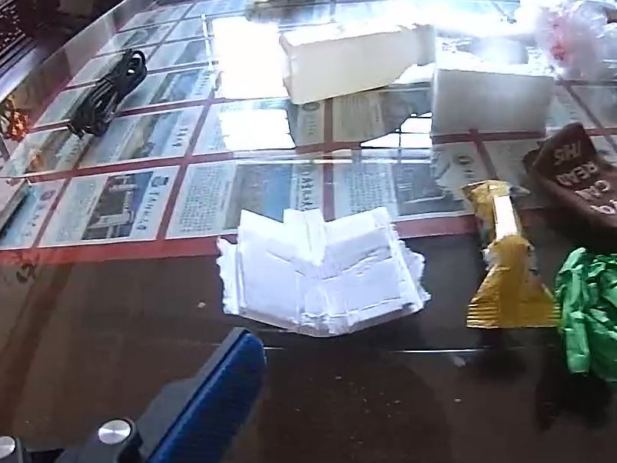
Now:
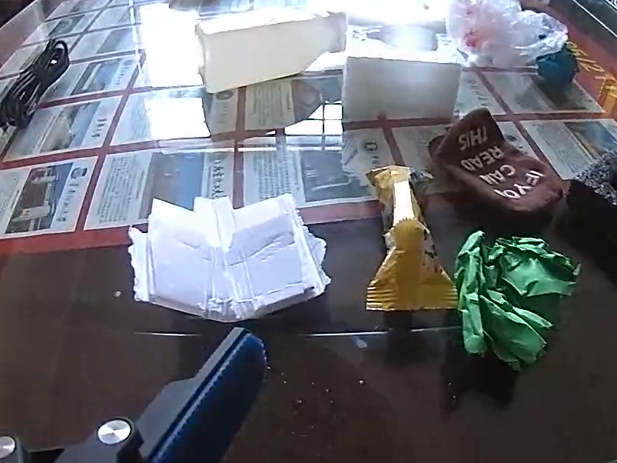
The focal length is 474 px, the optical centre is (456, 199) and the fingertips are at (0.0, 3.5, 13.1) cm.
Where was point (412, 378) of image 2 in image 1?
[505, 396]
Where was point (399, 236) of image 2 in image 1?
[503, 252]
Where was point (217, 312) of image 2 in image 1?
[310, 327]
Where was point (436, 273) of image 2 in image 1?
[538, 291]
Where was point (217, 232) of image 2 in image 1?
[309, 245]
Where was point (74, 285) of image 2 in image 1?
[145, 295]
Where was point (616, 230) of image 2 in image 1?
out of view
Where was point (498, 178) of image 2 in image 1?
[593, 194]
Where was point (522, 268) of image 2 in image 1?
out of view
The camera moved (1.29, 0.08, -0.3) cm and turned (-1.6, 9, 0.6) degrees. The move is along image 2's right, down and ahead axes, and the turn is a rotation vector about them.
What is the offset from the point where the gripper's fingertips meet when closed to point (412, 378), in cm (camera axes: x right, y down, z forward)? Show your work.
Match in image 1: (505, 396)
Lens distortion: too large to triangulate
Depth ≈ 19.9 cm
Right of the camera ≈ -2.0 cm
Down from the camera ≈ 7.9 cm
Offset = (right, down, depth) - fingertips = (-2.0, 7.9, 19.9) - (0.0, 3.5, 13.1) = (-2.0, 4.4, 6.8) cm
Between the fingers? no
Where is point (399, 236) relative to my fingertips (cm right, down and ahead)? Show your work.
Match in image 1: (503, 252)
Lens distortion: small
Without the rotation = (503, 252) rotated by (1.6, -9, -0.6) degrees = (429, 238)
Shift in x = 429 - 399 = 30 px
Pixels from centre = 429 - 456 = -27 px
Depth = (focal length · move right - pixels from centre · move ahead) / shift = (474 · 1.29 - (-27) · (-0.3)) / 30 = (611.46 - 8.1) / 30 = 603.36 / 30 = 20.1 cm
Right of the camera = (x - centre x) · depth / focal length = (399 - 456) · 20.1 / 474 = -2.4 cm
Down from the camera = (y - centre y) · depth / focal length = (236 - 199) · 20.1 / 474 = 1.6 cm
Offset = (right, down, depth) - fingertips = (-2.4, 1.6, 20.1) - (0.0, 3.5, 13.1) = (-2.4, -1.9, 7.0) cm
Between the fingers? no
